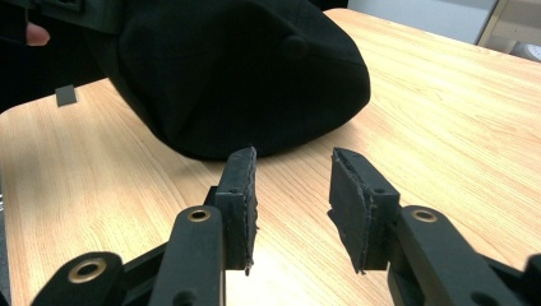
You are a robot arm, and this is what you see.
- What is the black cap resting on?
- On a table
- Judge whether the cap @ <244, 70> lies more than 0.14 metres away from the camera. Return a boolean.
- True
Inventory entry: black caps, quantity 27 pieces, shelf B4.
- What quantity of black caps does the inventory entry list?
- The inventory entry lists 27 pieces.
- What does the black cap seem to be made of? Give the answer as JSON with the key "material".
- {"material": "fabric"}
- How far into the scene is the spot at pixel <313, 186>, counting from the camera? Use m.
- Seen from the camera, the spot at pixel <313, 186> lies at a depth of 0.226 metres.
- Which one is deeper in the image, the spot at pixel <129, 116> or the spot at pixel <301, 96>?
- Between the spot at pixel <301, 96> and the spot at pixel <129, 116>, the greater distance from the camera belongs to the spot at pixel <129, 116>.
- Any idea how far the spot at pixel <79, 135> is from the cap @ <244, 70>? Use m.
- The spot at pixel <79, 135> and the cap @ <244, 70> are 0.198 metres apart.
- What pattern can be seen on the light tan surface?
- It has a streaky wood-grain pattern.
